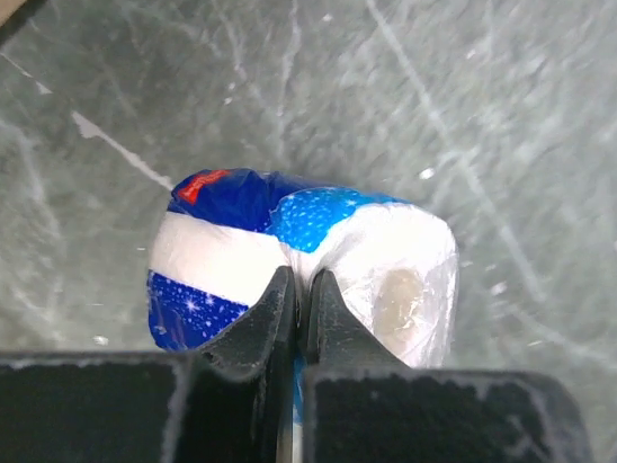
Query: Which is farther away in this picture, the spot at pixel column 94, row 239 or the spot at pixel column 214, row 339?
Result: The spot at pixel column 94, row 239.
Query: Compute the norm of the vector from the spot at pixel column 404, row 90 to the spot at pixel column 472, row 147. A rough figure will do. Write numbers in words.
Result: Six centimetres.
Query: Depth to the spot at pixel column 546, row 152, please. A rough figure will do. Write numbers in words.
Result: Thirty-one centimetres.
Query: How far away does the spot at pixel column 12, row 156 sit from the point where this was shot? A rough figure will do. Write numbers in words.
Result: Twenty-eight centimetres.
Query: Please tell me the depth of the spot at pixel column 404, row 90 as seen from the camera. A rough figure will do. Write numbers in words.
Result: Thirty-one centimetres.
